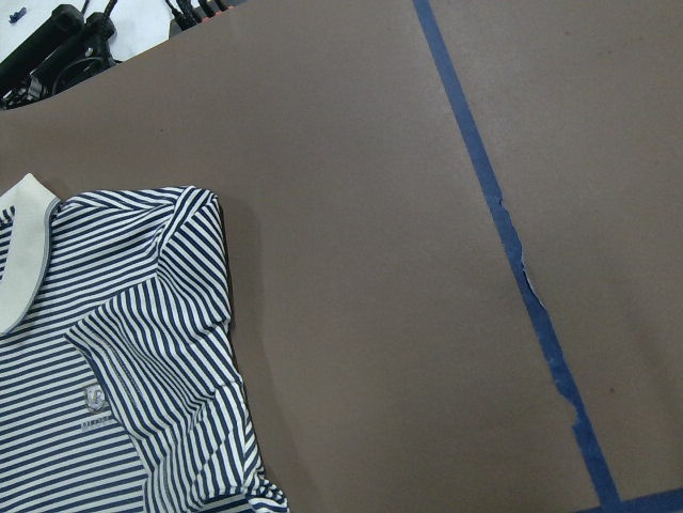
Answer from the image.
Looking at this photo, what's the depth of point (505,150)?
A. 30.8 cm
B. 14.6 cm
A.
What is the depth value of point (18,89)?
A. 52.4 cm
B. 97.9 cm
A.
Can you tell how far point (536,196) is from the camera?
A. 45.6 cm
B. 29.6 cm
B.
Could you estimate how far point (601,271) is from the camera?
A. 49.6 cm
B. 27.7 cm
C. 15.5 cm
B.
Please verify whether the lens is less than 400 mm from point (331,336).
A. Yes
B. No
A.
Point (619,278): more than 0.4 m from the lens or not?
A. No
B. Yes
A.
